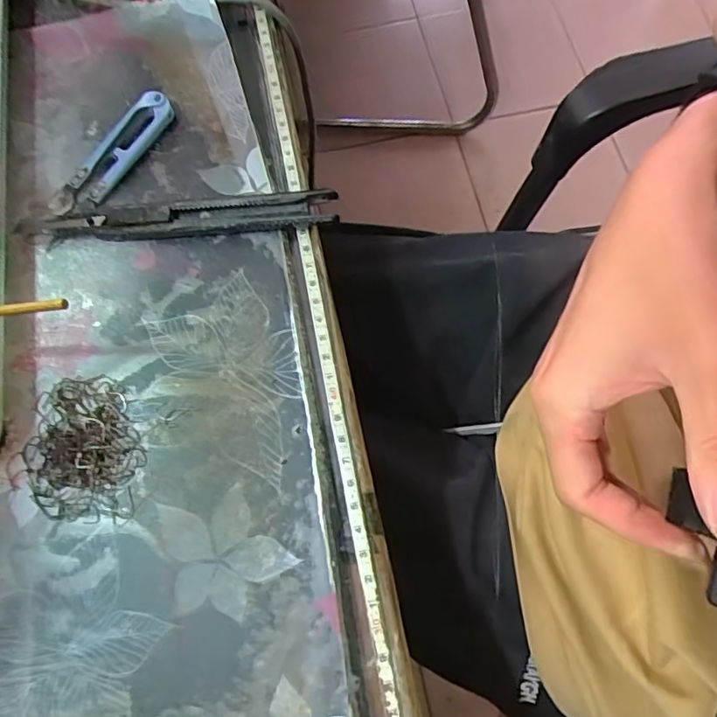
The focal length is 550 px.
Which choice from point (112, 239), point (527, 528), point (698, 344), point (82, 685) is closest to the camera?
point (698, 344)

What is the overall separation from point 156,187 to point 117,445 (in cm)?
13.6

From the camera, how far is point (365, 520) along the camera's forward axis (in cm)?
23.8

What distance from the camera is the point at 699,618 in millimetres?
254

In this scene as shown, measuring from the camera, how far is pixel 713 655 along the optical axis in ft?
0.804

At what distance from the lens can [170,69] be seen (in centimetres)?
31.3

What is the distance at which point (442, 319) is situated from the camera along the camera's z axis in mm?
364

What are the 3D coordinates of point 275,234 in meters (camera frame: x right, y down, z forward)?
(-0.042, -0.063, 0.281)

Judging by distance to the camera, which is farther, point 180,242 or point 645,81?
point 645,81

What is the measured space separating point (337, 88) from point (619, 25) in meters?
0.674

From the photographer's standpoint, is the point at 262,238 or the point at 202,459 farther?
the point at 262,238

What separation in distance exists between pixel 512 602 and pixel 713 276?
0.212 m

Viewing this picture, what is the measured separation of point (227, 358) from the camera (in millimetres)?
262

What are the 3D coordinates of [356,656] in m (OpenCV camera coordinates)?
(-0.001, 0.120, 0.222)

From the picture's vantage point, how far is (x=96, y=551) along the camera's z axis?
0.237 meters

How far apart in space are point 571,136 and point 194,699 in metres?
0.387

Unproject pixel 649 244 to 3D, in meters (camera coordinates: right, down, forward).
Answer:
(0.104, -0.041, 0.198)

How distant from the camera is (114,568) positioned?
0.235 m

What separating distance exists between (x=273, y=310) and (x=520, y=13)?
47.25 inches

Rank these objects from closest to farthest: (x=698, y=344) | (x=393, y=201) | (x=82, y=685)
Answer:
1. (x=698, y=344)
2. (x=82, y=685)
3. (x=393, y=201)

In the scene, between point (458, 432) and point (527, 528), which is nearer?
point (527, 528)

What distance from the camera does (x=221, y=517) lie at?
240 mm

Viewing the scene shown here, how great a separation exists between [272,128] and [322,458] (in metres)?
0.184
